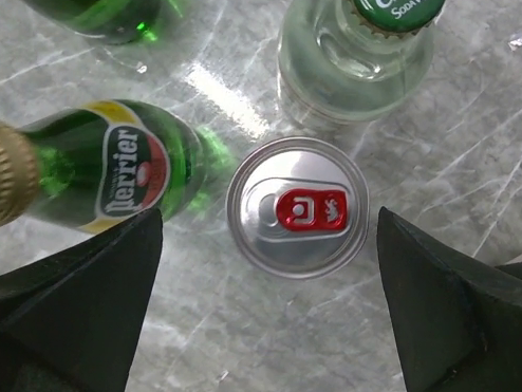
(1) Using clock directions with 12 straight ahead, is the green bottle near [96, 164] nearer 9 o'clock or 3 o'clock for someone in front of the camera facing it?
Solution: 3 o'clock
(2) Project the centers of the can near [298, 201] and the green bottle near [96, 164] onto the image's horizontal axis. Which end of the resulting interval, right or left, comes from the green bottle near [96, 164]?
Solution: left
